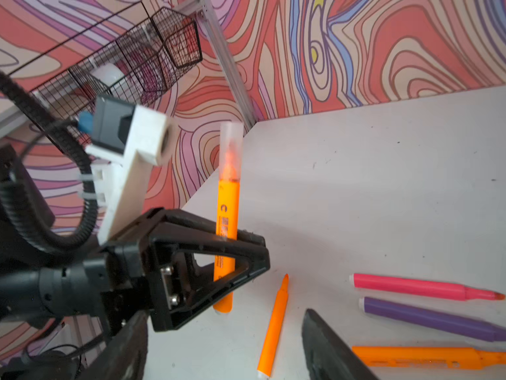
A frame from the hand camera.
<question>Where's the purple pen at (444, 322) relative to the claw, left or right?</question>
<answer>Right</answer>
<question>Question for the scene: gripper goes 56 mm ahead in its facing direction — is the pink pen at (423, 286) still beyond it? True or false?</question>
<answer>True</answer>
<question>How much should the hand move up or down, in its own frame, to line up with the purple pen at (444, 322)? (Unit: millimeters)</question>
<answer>Down 102 mm</answer>
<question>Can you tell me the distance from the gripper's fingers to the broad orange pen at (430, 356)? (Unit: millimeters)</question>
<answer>225 mm</answer>
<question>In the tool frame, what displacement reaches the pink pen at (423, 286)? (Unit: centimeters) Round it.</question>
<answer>Right 21 cm / down 9 cm / forward 10 cm</answer>
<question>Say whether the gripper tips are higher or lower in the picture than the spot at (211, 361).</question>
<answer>Higher</answer>
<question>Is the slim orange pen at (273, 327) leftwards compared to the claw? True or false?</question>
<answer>False</answer>
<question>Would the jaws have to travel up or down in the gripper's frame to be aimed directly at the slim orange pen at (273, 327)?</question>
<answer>Down</answer>
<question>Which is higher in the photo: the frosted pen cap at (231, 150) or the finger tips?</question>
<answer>The frosted pen cap at (231, 150)</answer>
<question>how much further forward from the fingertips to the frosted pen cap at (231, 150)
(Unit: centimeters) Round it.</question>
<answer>8 cm</answer>
